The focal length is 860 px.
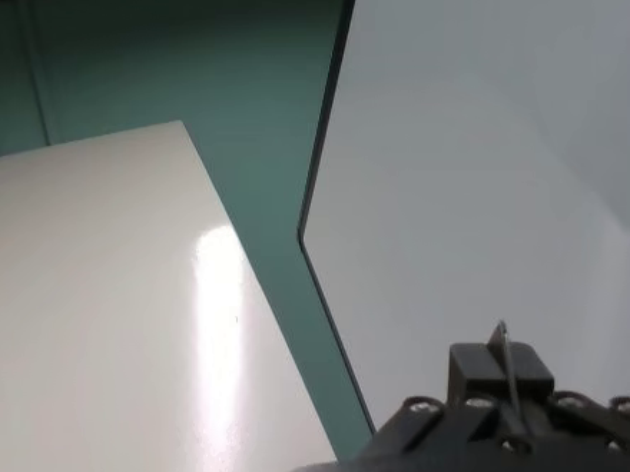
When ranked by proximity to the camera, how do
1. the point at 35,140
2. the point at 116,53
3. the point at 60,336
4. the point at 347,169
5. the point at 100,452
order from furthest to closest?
1. the point at 116,53
2. the point at 35,140
3. the point at 60,336
4. the point at 100,452
5. the point at 347,169

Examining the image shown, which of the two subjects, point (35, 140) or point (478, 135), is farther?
point (35, 140)

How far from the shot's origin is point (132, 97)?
1975 mm

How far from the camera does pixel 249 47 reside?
2.12 m

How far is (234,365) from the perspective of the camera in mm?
1407

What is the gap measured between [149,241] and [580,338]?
1.22 metres

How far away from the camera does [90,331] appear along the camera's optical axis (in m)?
1.43

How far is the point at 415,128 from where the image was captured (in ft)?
2.01

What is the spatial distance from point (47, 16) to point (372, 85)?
160.7cm

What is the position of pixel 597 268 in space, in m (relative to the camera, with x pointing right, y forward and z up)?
(0.141, 0.442, -0.016)

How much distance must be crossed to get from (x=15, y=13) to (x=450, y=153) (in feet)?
5.89

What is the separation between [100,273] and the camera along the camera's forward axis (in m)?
1.53

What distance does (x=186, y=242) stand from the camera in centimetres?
160.9

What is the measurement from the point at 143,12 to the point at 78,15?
0.16 meters

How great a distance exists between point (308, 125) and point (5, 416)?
3.292 ft

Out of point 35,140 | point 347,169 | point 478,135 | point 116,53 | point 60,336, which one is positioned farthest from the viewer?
point 116,53

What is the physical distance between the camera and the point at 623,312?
1.411 ft

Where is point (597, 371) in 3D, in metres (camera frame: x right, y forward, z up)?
(0.147, 0.462, -0.070)

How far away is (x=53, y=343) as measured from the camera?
1409 millimetres

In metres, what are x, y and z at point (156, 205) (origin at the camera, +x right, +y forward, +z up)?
(-0.309, 1.678, 0.060)

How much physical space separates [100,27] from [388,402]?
153.9 cm

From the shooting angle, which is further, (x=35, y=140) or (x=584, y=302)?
(x=35, y=140)

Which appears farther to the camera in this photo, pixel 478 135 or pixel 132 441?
pixel 132 441
